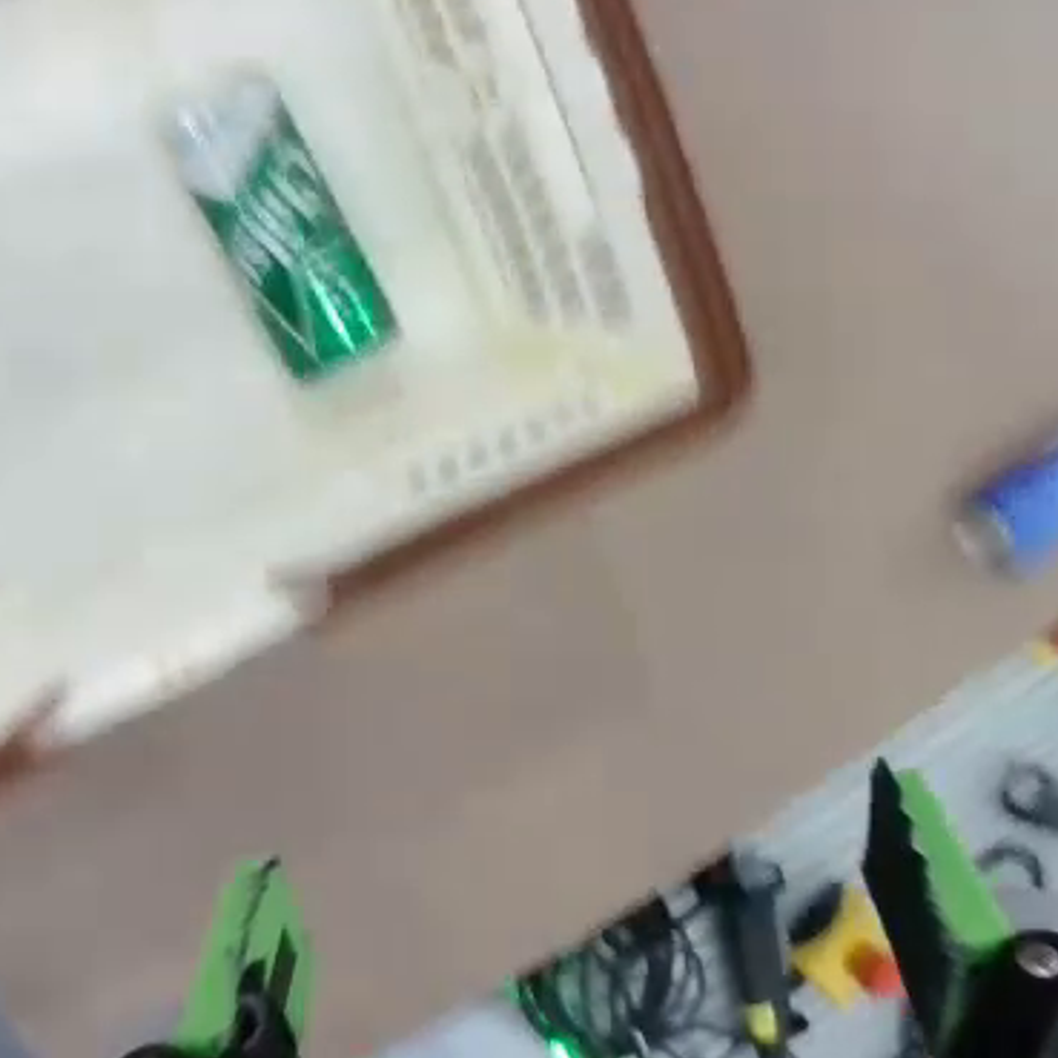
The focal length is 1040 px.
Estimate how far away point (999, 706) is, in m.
0.871
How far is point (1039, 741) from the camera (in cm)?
90.6
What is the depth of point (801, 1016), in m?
0.833
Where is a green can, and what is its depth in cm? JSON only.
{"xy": [282, 225], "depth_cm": 39.4}
